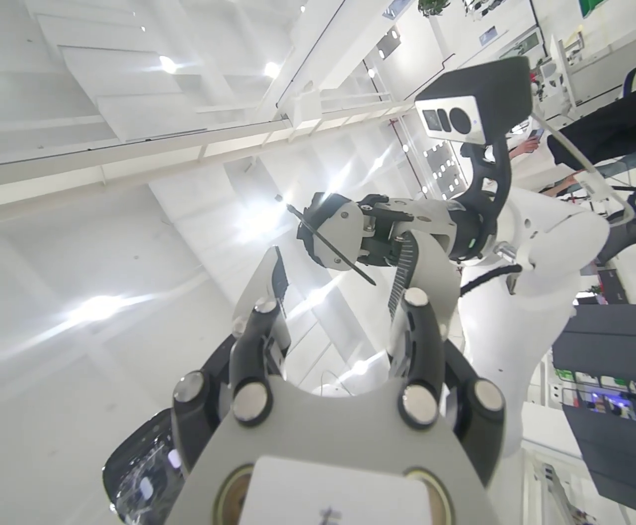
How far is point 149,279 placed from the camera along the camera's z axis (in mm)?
3830

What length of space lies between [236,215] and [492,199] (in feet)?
16.285

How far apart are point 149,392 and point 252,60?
612.3cm

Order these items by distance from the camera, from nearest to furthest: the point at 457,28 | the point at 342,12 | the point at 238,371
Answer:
the point at 238,371
the point at 342,12
the point at 457,28

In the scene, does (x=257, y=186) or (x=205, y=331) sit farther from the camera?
(x=257, y=186)

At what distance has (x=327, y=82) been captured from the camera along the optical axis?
4.665 meters

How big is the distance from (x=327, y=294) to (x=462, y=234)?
4.753 m

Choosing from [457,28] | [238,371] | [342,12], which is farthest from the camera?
[457,28]

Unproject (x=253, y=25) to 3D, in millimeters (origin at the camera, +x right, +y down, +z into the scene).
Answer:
(-1561, -4122, 4145)

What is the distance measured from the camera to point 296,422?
0.186ft

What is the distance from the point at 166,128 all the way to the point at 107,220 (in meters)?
1.711

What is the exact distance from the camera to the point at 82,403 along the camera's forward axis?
2905 mm

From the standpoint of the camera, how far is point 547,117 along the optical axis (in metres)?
1.951

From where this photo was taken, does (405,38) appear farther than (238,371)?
Yes

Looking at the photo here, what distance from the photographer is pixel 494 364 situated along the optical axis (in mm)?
282

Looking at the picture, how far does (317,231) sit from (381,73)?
815.8 centimetres

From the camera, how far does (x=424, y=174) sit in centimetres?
664.2

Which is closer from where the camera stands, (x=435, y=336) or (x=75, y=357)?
(x=435, y=336)

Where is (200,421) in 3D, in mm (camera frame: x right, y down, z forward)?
(-39, 51, 64)

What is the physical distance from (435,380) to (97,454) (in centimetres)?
514.0

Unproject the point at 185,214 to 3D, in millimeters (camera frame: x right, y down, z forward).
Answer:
(-2830, -580, 4121)

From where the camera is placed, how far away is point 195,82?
3.741 m

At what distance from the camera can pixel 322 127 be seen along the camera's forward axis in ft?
18.050
